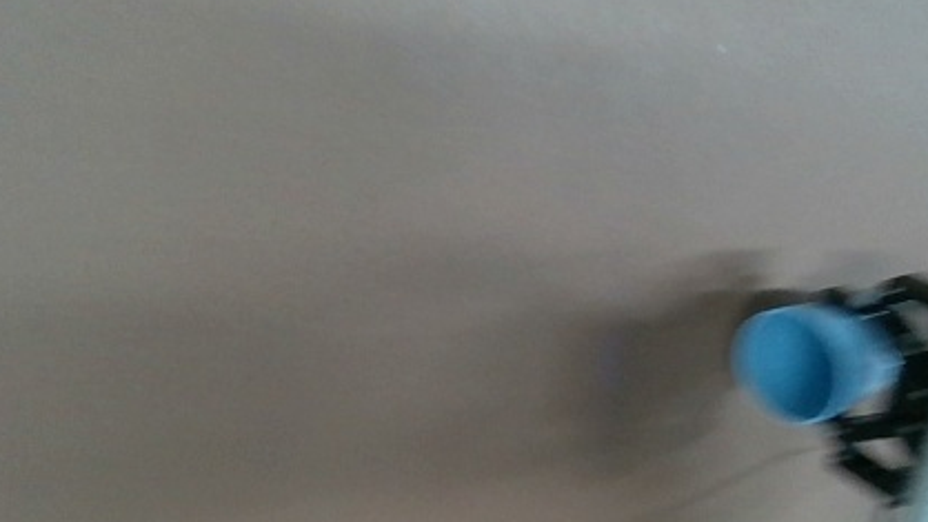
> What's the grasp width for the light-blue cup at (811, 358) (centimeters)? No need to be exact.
Roughly 8 centimeters.
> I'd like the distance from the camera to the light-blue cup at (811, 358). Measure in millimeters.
Roughly 509 millimeters.
